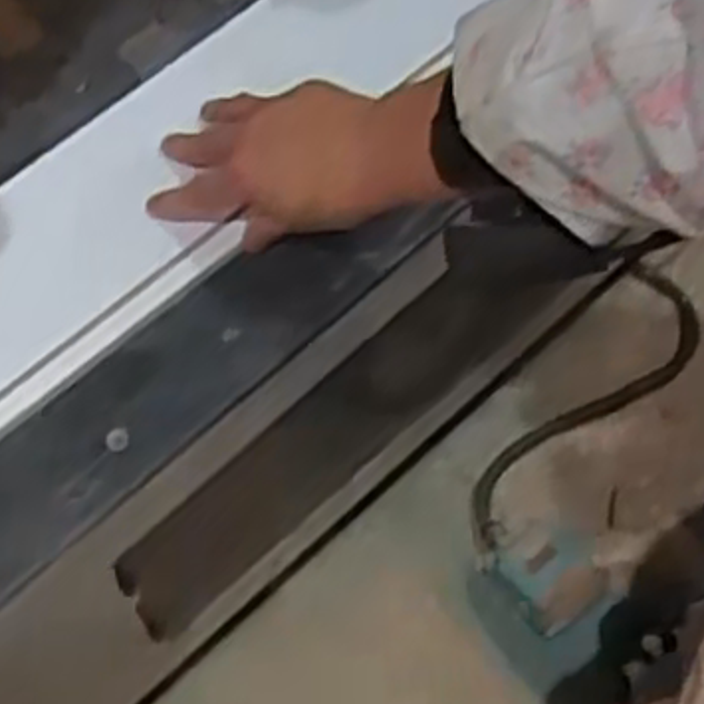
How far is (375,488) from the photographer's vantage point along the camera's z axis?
4.526ft

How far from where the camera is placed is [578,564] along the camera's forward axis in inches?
54.32

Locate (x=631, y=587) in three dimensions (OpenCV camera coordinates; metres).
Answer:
(0.298, 0.251, 1.428)

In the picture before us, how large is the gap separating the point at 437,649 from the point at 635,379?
0.38 m

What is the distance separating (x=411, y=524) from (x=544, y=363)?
237 millimetres

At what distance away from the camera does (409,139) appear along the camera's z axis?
24.58 inches

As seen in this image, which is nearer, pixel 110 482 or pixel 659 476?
pixel 110 482

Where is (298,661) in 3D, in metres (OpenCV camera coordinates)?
(-0.055, 0.314, 1.347)

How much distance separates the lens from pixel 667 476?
4.898ft

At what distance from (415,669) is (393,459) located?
21.9 centimetres

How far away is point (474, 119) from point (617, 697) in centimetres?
103.7

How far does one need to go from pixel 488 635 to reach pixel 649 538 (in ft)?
0.70

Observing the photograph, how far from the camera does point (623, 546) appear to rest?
145.5 cm

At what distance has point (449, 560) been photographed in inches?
55.93

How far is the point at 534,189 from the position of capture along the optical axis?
1.707 ft

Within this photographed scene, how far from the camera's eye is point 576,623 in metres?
1.41

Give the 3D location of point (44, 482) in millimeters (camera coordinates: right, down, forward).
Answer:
(-159, 68, 679)

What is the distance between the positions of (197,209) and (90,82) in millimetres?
122

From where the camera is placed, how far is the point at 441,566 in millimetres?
1418

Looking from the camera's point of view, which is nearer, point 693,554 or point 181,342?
point 181,342
